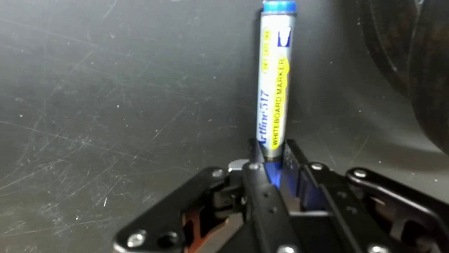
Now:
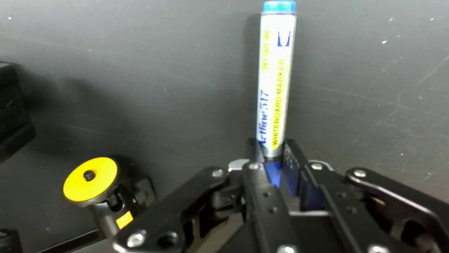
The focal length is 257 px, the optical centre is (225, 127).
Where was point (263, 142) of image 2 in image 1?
moved
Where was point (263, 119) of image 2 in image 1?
moved
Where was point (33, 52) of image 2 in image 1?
out of view
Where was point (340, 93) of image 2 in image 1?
[18, 26]
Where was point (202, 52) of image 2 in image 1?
out of view
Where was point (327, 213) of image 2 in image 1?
on the gripper
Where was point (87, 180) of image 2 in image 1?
out of view
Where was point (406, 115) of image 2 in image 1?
[105, 58]
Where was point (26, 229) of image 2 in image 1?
out of view
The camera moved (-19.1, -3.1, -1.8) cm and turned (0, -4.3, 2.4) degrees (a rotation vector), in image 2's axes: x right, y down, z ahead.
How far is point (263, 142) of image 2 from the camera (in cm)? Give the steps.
Match in image 1: it moved, so can't triangulate
Depth: about 16.5 cm
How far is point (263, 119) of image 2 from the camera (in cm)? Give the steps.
Match in image 1: it moved, so can't triangulate
Depth: about 16.0 cm
